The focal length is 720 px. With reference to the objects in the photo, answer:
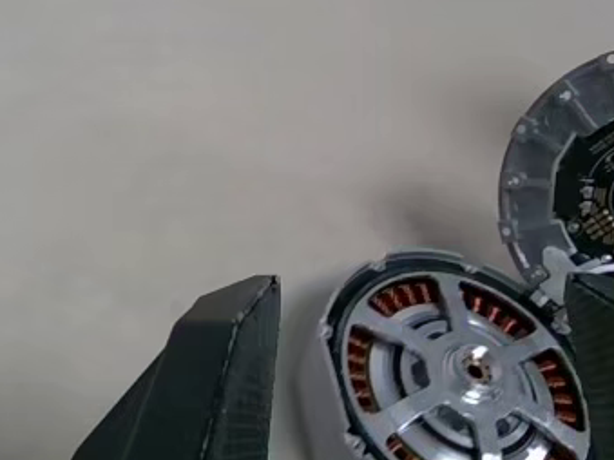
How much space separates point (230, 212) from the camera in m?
0.23

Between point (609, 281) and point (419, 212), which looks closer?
point (609, 281)

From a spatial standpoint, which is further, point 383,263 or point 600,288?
point 383,263

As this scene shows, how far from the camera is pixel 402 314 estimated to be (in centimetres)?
19.7

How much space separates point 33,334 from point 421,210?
14.3 centimetres

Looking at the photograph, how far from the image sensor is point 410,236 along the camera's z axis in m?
0.26

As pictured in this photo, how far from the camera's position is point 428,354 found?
0.616 feet

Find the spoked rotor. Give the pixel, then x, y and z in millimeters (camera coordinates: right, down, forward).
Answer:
[462, 388], at (40, 41, 182)

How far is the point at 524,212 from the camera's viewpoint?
8.26 inches

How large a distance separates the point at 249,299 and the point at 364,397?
0.10m

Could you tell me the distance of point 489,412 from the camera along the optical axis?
17.9 cm

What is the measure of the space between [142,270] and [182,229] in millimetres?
22

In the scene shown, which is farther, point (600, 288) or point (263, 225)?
point (263, 225)

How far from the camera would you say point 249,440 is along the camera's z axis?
0.08 metres

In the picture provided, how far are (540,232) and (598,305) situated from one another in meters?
0.12

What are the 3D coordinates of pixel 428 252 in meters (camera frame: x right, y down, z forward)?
(0.036, 0.007, 0.212)

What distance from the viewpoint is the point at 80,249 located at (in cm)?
20.3

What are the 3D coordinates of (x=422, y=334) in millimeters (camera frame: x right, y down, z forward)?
(32, 28, 193)
